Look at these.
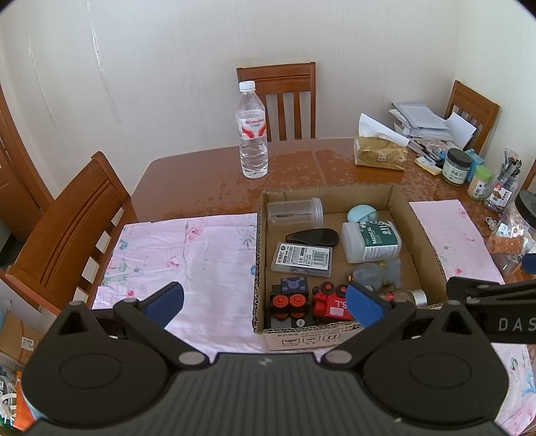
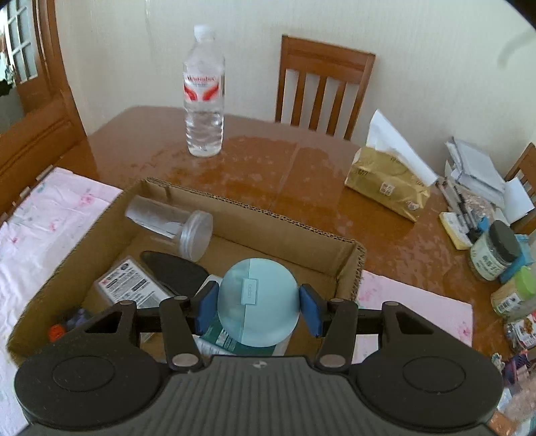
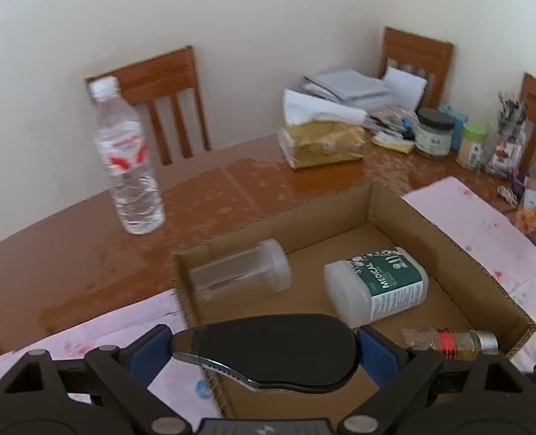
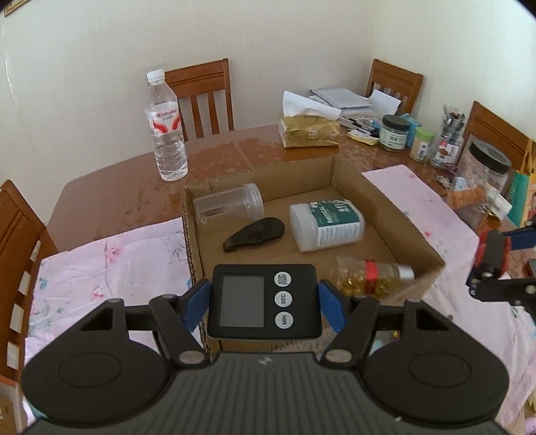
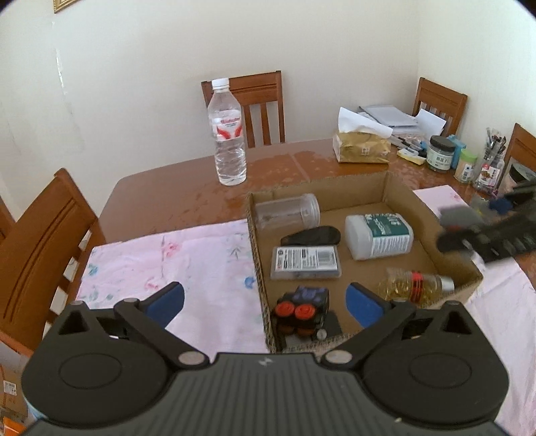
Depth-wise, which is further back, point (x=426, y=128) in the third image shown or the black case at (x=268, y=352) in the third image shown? Point (x=426, y=128) in the third image shown.
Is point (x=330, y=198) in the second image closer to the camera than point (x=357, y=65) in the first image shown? Yep.
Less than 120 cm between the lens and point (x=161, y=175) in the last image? Yep.
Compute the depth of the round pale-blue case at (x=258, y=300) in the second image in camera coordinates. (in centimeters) 12.6 cm.
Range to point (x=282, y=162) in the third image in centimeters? 55.8 cm.
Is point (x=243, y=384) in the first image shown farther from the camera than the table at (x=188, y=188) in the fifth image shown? Nope.
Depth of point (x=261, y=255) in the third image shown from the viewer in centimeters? 30.4 cm.
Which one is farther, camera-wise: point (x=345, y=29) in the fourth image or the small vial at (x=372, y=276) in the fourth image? Point (x=345, y=29) in the fourth image.
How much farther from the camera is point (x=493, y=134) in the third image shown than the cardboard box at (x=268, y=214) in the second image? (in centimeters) 23.3 cm.
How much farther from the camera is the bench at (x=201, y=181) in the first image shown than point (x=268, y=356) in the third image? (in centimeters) 45.7 cm.
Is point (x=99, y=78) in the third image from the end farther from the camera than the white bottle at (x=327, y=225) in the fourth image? Yep.
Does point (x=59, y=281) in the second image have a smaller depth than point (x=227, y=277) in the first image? Yep.
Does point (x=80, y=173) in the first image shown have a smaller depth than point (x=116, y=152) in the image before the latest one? Yep.
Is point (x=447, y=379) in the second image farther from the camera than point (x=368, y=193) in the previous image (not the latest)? Nope.
